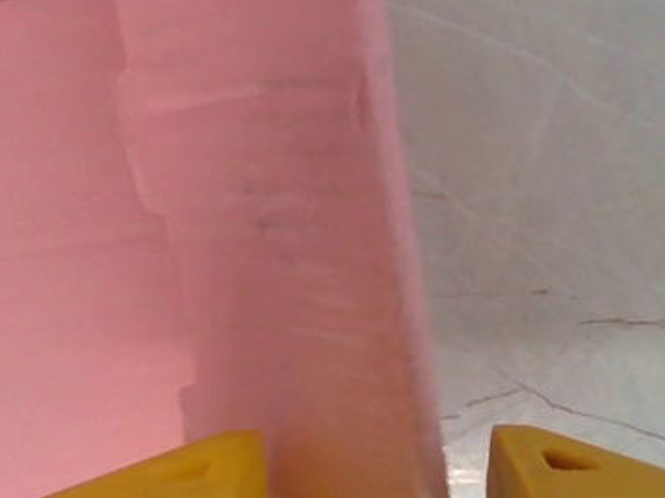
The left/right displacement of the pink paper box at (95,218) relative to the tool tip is 4.7 cm to the left.
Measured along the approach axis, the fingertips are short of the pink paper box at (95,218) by 4.0 cm.
